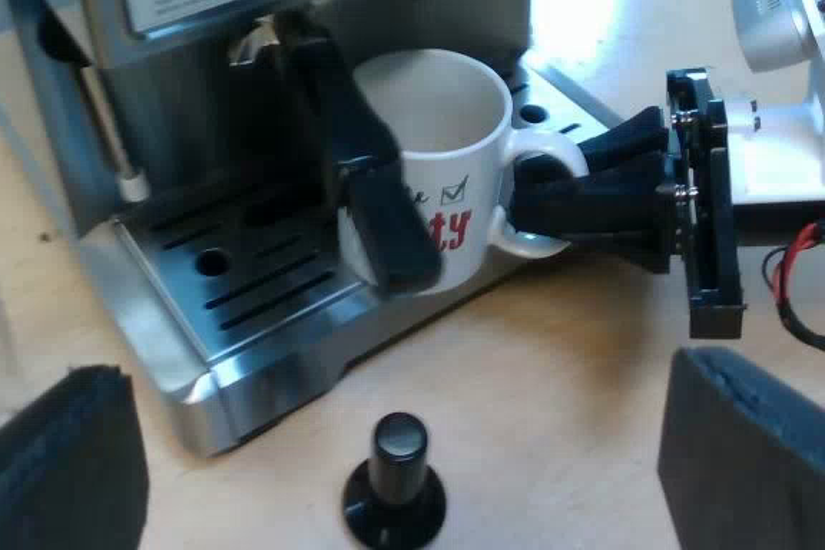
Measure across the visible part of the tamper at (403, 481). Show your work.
Physical span: about 4.4 cm
Edge pixels: (348, 481), (440, 481)
Span in the image = 440 - 348 = 92 px
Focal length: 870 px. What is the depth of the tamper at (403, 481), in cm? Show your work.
Distance = focal length * physical span / span in the image = 870 * 4.4 / 92 = 41.6 cm
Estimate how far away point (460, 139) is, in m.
0.434
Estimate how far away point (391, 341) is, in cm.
48.4
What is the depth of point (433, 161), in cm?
36.6
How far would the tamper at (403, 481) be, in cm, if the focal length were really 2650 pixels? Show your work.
Distance = focal length * physical span / span in the image = 2650 * 4.4 / 92 = 126.7 cm
